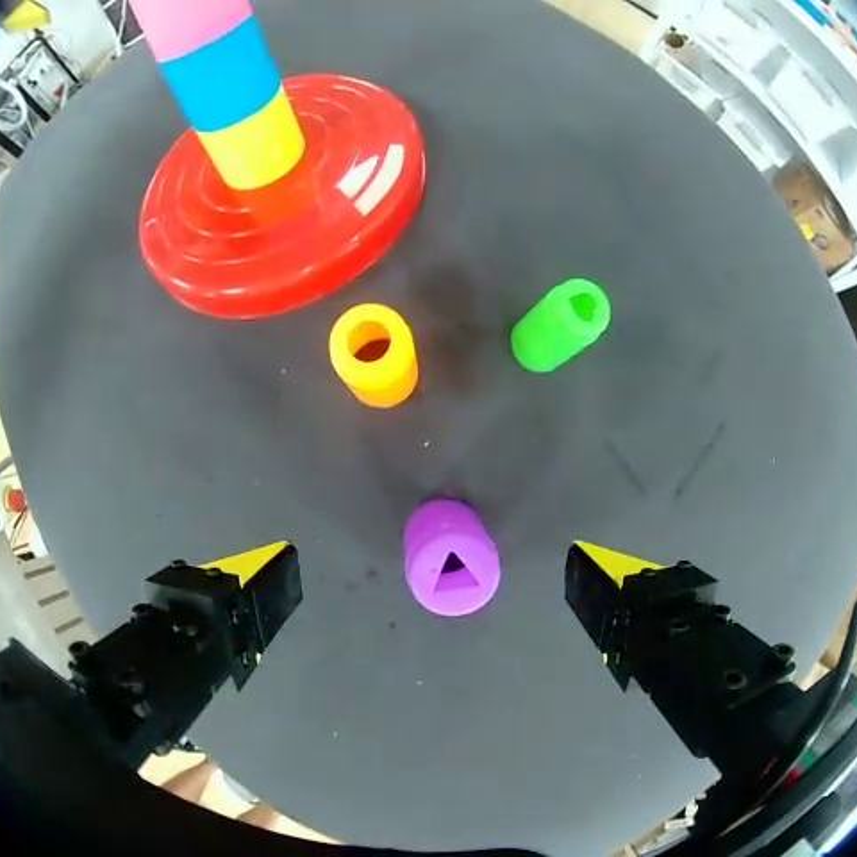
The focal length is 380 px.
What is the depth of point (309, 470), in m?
0.165
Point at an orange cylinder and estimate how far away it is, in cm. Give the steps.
Location: (372, 340)
Endpoints: (333, 363), (415, 348)
Size in the image = √((415 − 333)² + (363 − 348)²) = 83 px
Actual size ≈ 2.7 cm
Depth = focal length × actual size / size in the image = 380 × 2.7 / 83 = 12.4 cm
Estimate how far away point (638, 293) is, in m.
0.184
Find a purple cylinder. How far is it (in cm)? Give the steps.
Location: (452, 552)
Endpoints: (406, 557), (499, 557)
Size in the image = 499 − 406 = 93 px
Actual size ≈ 3.0 cm
Depth = focal length × actual size / size in the image = 380 × 3.0 / 93 = 12.3 cm
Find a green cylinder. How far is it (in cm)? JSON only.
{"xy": [570, 316], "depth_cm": 12.3}
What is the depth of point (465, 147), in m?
0.182
